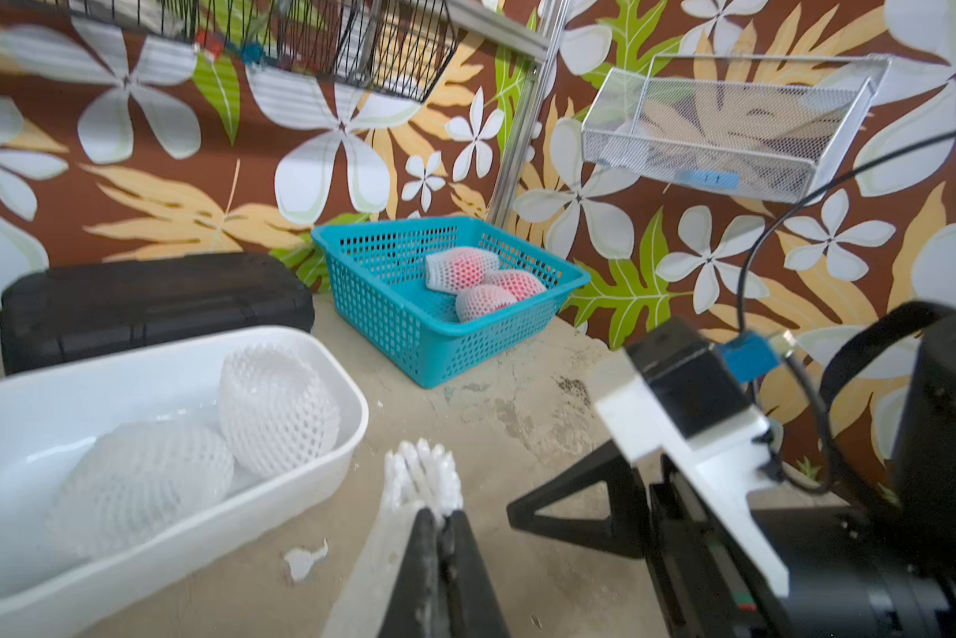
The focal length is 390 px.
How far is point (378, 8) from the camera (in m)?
0.451
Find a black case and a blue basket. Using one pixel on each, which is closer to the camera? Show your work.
Black case: at (78, 312), depth: about 32.6 cm
Blue basket: at (402, 314), depth: about 41.5 cm
Depths: 32.6 < 41.5
Answer: black case
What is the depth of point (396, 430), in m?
0.394
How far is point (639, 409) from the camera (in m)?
0.137
